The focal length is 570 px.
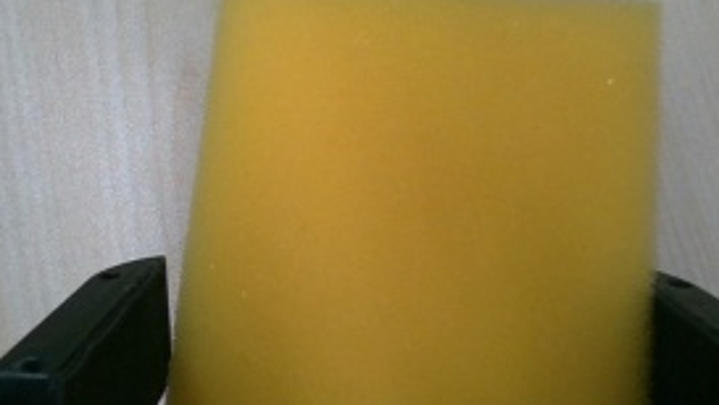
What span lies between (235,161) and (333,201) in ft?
0.043

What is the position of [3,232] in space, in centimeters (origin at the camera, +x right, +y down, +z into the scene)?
(-7.5, 0.6, 11.7)

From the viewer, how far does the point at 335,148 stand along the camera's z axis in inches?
2.81

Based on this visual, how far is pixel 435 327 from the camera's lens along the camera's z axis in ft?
0.224

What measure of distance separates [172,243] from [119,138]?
26 mm

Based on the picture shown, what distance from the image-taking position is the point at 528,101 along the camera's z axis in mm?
75

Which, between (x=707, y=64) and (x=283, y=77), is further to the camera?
(x=707, y=64)

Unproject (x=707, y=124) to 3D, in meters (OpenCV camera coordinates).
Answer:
(0.074, -0.016, 0.128)

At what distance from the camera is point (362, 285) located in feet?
0.225

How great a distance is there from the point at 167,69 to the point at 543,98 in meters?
0.084

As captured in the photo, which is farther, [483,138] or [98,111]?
[98,111]

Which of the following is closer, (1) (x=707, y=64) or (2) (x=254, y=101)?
(2) (x=254, y=101)

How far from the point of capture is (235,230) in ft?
0.229

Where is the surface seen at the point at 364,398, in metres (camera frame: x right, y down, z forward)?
(0.001, 0.023, 0.066)

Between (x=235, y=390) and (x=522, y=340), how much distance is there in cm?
3.5

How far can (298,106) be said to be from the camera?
0.237 ft

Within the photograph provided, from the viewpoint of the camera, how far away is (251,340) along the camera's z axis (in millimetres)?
67

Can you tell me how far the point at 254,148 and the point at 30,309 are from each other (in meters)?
0.075

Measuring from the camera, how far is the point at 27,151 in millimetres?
120

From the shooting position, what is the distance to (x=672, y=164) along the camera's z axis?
12.6 centimetres

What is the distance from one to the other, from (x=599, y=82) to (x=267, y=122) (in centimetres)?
4.3
